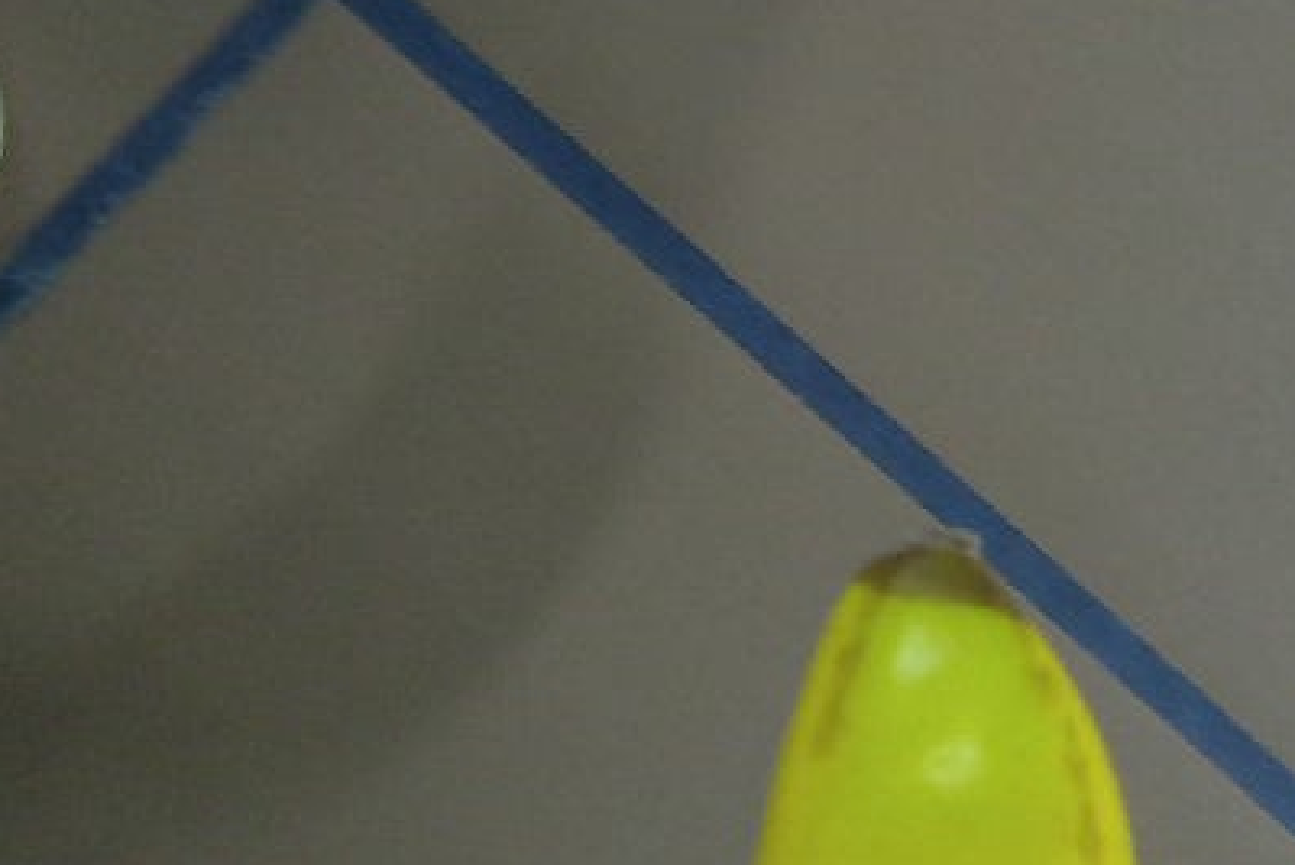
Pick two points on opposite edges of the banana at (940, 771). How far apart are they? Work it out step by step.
True size: about 3.1 cm
Opposite edges: (778, 771), (1112, 771)
Apparent size = 1112 - 778 = 334 px
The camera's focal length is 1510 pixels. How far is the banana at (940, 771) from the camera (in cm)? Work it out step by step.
Depth = focal length * true size / apparent size = 1510 * 3.1 / 334 = 14.0 cm
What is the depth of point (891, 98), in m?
0.320
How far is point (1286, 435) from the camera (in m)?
0.328
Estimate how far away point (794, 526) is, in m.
0.306
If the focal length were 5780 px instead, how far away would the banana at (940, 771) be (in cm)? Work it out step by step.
Depth = focal length * true size / apparent size = 5780 * 3.1 / 334 = 53.6 cm
